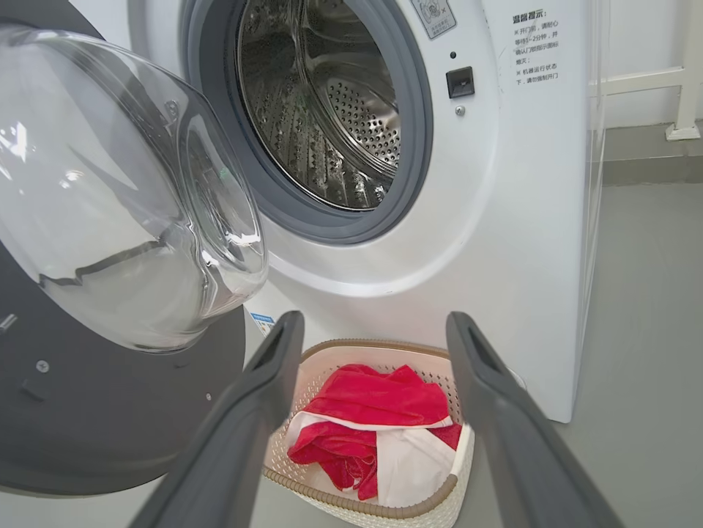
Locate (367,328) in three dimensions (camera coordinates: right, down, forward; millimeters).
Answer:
(25, 101, 568)

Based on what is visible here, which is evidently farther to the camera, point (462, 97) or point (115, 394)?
point (462, 97)

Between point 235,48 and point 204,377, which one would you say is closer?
point 204,377

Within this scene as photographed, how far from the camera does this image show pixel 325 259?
0.545 m

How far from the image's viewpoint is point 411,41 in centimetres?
30.2

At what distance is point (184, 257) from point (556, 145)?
1.027 feet

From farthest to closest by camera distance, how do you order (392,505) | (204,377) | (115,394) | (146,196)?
(392,505) > (204,377) > (146,196) > (115,394)

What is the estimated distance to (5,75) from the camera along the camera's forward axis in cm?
21.6

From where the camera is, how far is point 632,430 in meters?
0.454

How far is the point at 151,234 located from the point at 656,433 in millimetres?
620

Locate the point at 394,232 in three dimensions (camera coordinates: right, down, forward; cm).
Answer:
(5.4, -4.0, 44.8)

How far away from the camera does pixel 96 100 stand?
0.263 meters

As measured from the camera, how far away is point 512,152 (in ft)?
0.984

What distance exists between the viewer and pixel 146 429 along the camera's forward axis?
0.256 metres

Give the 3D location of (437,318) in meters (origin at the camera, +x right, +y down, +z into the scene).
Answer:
(0.114, 0.072, 0.472)

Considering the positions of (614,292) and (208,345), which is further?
(614,292)

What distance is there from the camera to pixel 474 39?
27.6cm

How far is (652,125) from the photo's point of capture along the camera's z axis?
0.932 metres

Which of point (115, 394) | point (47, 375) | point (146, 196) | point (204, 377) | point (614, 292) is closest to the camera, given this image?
point (47, 375)

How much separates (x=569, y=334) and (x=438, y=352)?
173 mm

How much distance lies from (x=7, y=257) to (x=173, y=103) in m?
0.199

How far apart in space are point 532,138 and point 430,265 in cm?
19.3

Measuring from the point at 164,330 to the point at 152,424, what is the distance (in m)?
0.071
